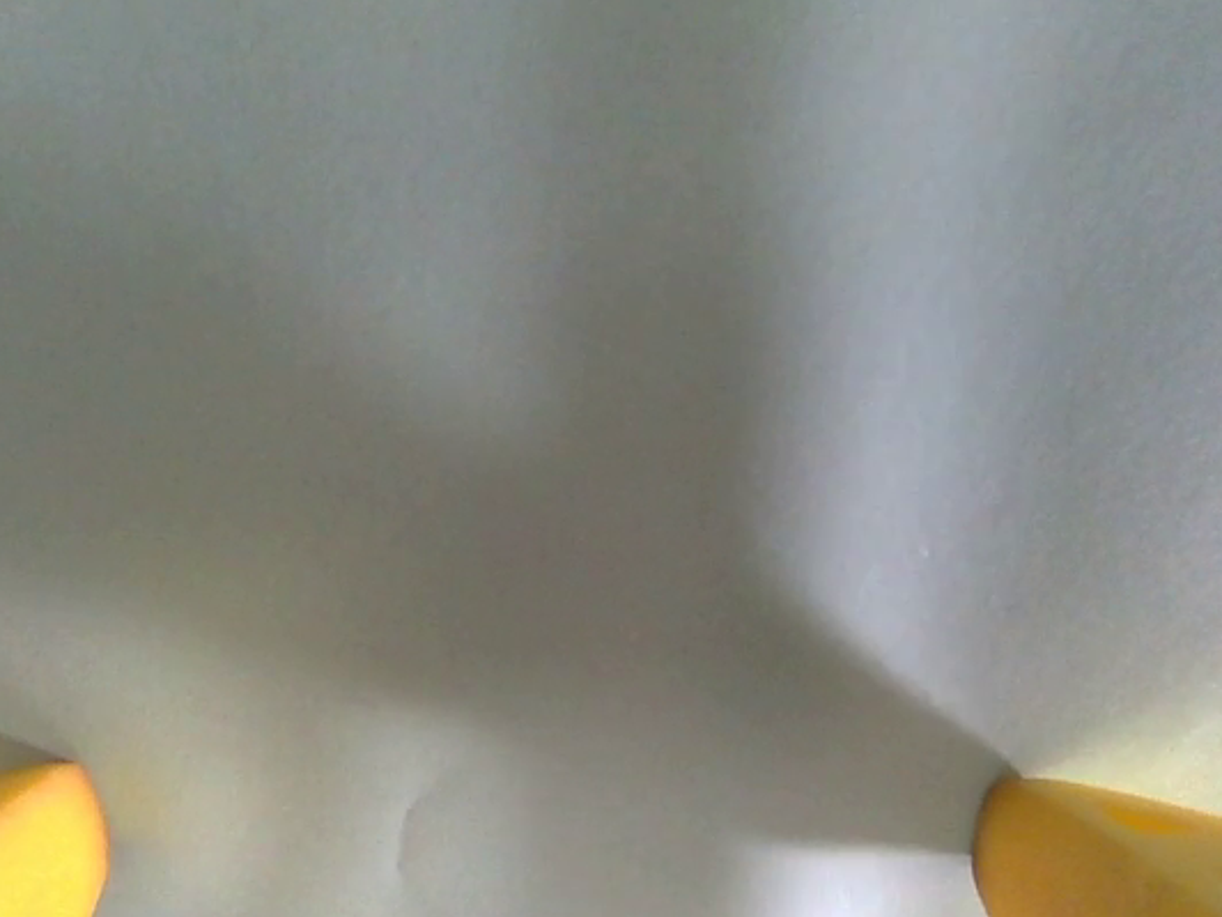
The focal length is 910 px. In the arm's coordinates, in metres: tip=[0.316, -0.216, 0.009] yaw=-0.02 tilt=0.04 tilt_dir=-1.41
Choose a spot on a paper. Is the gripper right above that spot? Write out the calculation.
Paper: pixel (552, 382)
Spot straight below the gripper: (544, 813)
Error right in the picture ≈ 0.001 m
Error up in the picture ≈ 0.050 m
Picture right, in the arm's axes = (cos(yaw), sin(yaw)) = (cos(-0.02), sin(-0.02)) = (1.000, -0.020)
Picture up, in the arm's axes = (-sin(yaw), cos(yaw)) = (0.020, 1.000)
Move = error right × picture right + error up × picture up = 0.001 × (1.000, -0.020) + 0.050 × (0.020, 1.000) = (0.002, 0.050) m
Target = tip + move = (0.316, -0.216) + (0.002, 0.050) = (0.318, -0.166) m
Length of the move = √(0.002² + 0.050²) = 0.050 m
Lined up (within 0.02 m)? 0.050 ≥ 0.02, so no
